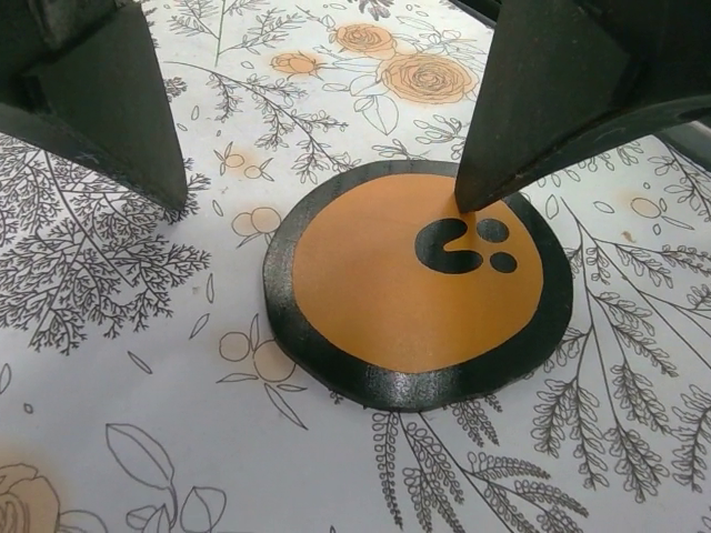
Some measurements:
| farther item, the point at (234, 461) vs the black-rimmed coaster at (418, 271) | the black-rimmed coaster at (418, 271) |
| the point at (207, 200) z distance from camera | 0.149 m |
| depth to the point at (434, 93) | 0.195 m |
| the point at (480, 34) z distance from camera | 0.229 m |
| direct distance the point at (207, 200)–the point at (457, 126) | 0.097 m |
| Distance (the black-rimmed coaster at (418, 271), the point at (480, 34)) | 0.151 m |
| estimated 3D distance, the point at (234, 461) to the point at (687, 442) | 0.102 m |
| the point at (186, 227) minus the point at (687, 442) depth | 0.027 m |
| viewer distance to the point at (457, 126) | 0.183 m |
